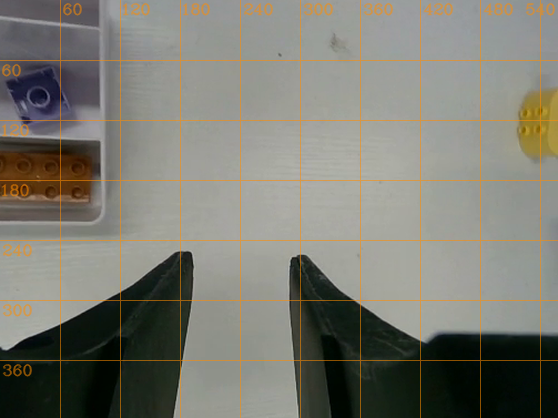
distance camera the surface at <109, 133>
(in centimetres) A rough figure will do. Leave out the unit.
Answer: 30
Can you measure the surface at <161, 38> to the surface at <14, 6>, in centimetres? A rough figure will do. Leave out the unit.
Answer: 10
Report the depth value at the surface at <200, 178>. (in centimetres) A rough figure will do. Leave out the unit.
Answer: 33
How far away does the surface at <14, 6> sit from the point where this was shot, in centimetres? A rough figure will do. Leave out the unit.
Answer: 27
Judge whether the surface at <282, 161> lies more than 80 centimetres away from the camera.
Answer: no
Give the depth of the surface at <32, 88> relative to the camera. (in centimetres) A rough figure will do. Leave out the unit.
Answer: 26
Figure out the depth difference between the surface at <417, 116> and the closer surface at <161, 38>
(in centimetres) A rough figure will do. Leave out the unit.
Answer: 8
